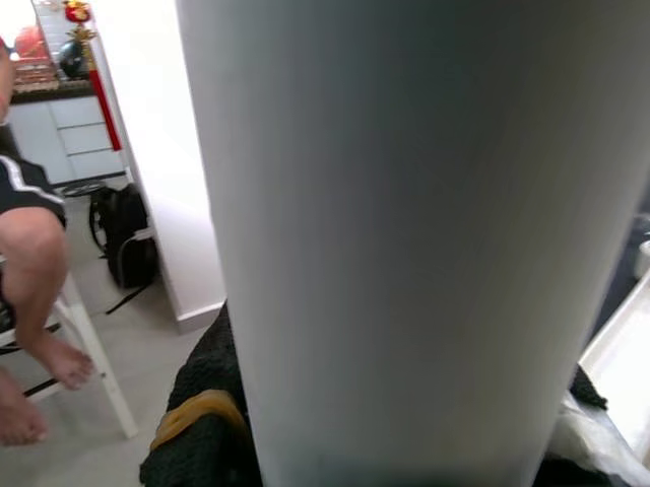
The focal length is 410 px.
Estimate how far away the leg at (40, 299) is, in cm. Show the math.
True size ~ 38.1 cm
Edge pixels: (22, 208), (57, 378)
Size in pixels = sqrt((57 - 22)**2 + (378 - 208)**2) = 174 px
Depth = focal length * true size / size in pixels = 410 * 38.1 / 174 = 89.8 cm
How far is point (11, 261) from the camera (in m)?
0.82
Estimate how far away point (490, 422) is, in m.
0.06
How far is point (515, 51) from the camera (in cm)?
4.4
